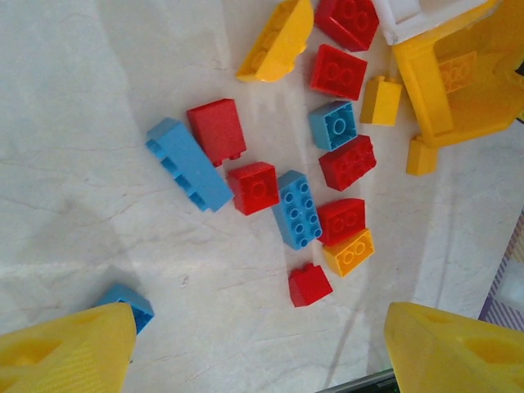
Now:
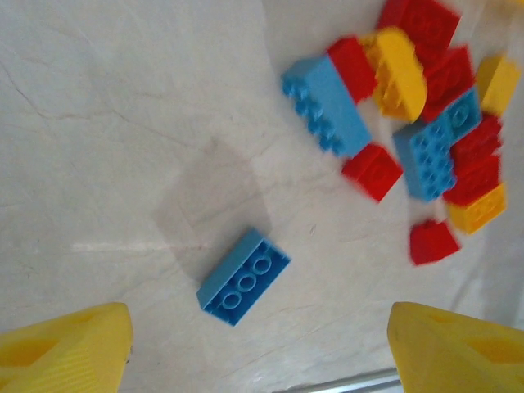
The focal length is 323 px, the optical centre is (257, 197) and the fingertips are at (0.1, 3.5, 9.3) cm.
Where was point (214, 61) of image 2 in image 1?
[64, 127]
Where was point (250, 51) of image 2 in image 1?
[107, 116]
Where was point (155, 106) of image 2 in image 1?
out of view
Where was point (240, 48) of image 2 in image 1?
[94, 113]
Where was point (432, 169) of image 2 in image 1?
[300, 219]
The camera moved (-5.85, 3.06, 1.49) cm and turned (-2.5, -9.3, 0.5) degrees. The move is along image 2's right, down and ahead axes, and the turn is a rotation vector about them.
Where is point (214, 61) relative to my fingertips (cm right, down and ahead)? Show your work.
In image 1: (64, 127)
Lens distortion: small
Corrected for the turn = (64, 127) rotated by (2.5, 9.3, -0.5) degrees = (127, 119)
Disparity in x = 127 − 214 = -87 px
Pixels from centre = 127 − 257 = -130 px
Depth = (focal length × move right − pixels from centre × move ahead) / disparity = (323 × (-5.85) − (-130) × 1.49) / (-87) = (-1889.55 − (-193.7)) / (-87) = -1695.85 / (-87) = 19.5 cm
Right of the camera = (x − centre x) × depth / focal length = (214 − 257) × 19.5 / 323 = -2.6 cm
Down from the camera = (y − centre y) × depth / focal length = (61 − 197) × 19.5 / 323 = -8.2 cm
From the fingertips = (right, down, depth) − fingertips = (-2.6, -8.2, 19.5) − (0.1, 3.5, 9.3) = (-2.7, -11.7, 10.2) cm
Would the fingertips close on that exact spot? no
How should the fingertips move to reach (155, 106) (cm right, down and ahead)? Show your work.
In image 1: out of view, so can't triangulate
Depth by eye ≈ 18.5 cm
Right of the camera = (x − centre x) × depth / focal length = (155 − 257) × 18.5 / 323 = -5.8 cm
Down from the camera = (y − centre y) × depth / focal length = (106 − 197) × 18.5 / 323 = -5.2 cm
From the fingertips = (right, down, depth) − fingertips = (-5.8, -5.2, 18.5) − (0.1, 3.5, 9.3) = (-5.9, -8.7, 9.2) cm
Would the fingertips close on that exact spot? no
